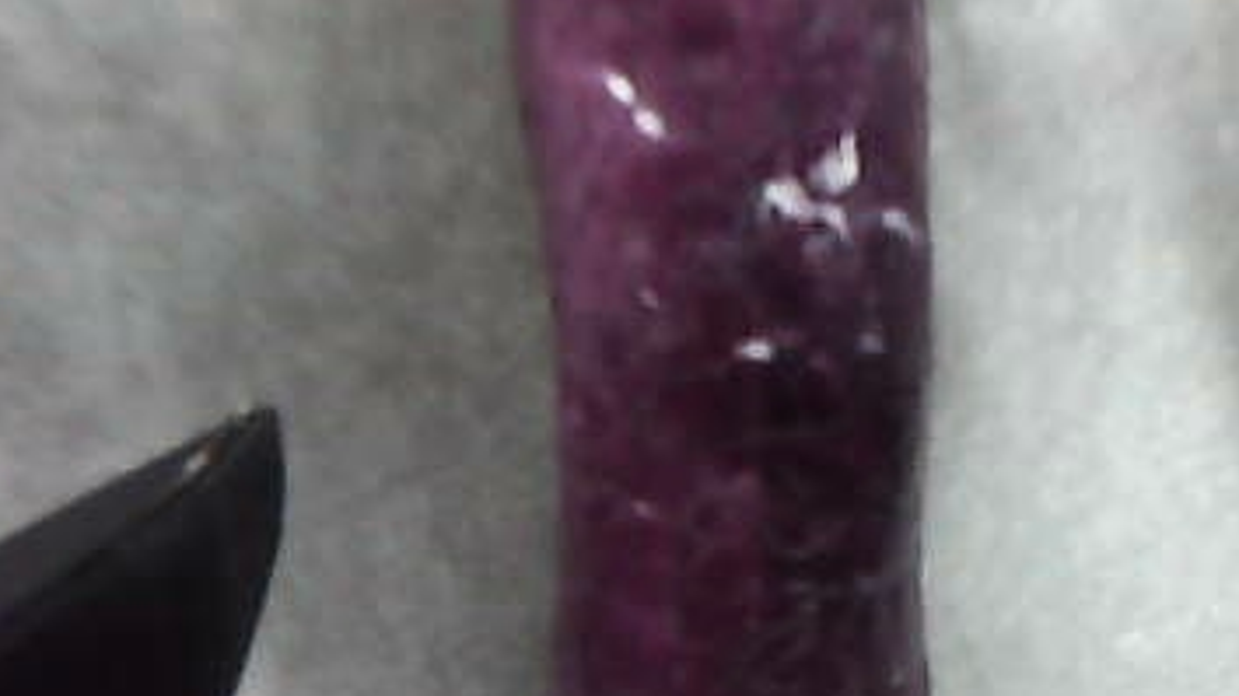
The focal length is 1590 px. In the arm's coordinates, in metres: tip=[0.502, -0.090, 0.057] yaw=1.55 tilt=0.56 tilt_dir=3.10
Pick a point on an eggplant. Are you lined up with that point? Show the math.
Eggplant: pixel (733, 344)
Going straight down, the gripper lands at: (823, 452)
Offset right in the image ≈ -0.007 m
Offset up in the image ≈ 0.009 m
Image right, in the arm's axes = (cos(yaw), sin(yaw)) = (cos(1.55), sin(1.55)) = (0.021, 1.000)
Image up, in the arm's axes = (-sin(yaw), cos(yaw)) = (-1.000, 0.021)
Move = offset right × image right + offset up × image up = -0.007 × (0.021, 1.000) + 0.009 × (-1.000, 0.021) = (-0.009, -0.007) m
New position = tip + move = (0.502, -0.090) + (-0.009, -0.007) = (0.493, -0.097) m
Distance to move = √((-0.009)² + (-0.007)²) = 0.011 m
Lined up (within 0.02 m)? 0.011 < 0.02, so yes
